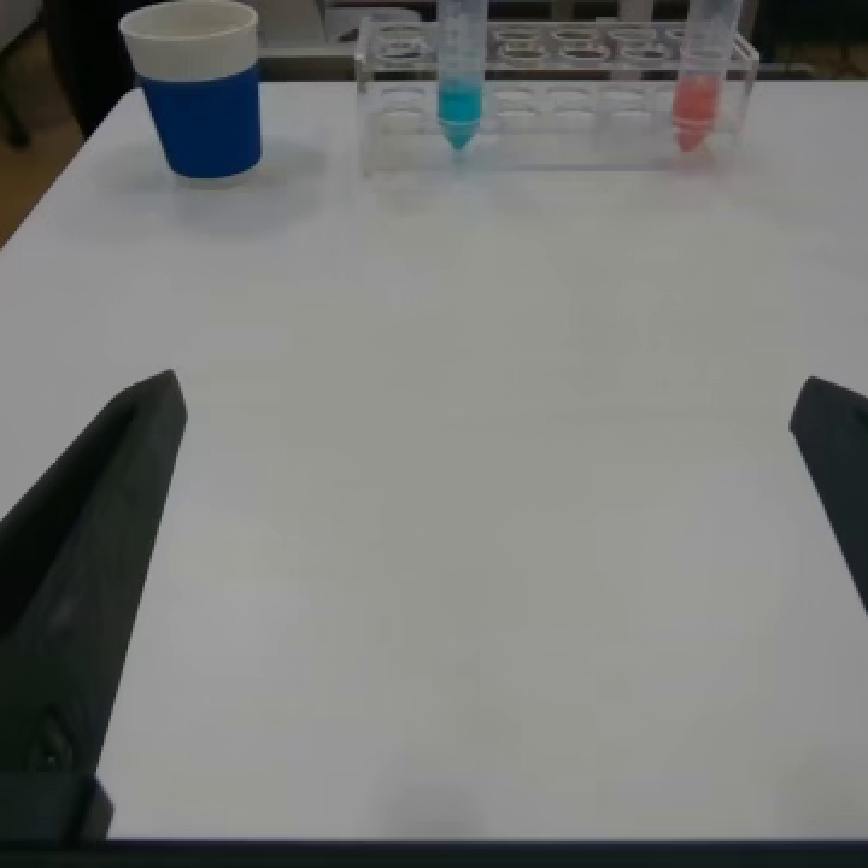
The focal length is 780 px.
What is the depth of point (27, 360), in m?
0.36
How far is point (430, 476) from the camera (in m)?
0.31
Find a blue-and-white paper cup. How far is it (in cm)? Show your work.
Location: (213, 119)
Edges: (145, 92), (256, 88)
Span in the image = √((256 − 145)² + (92 − 88)²) = 111 px
Actual span ≈ 6.3 cm
Depth = focal length × actual span / span in the image = 780 × 6.3 / 111 = 44.3 cm
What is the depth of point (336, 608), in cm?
26.6
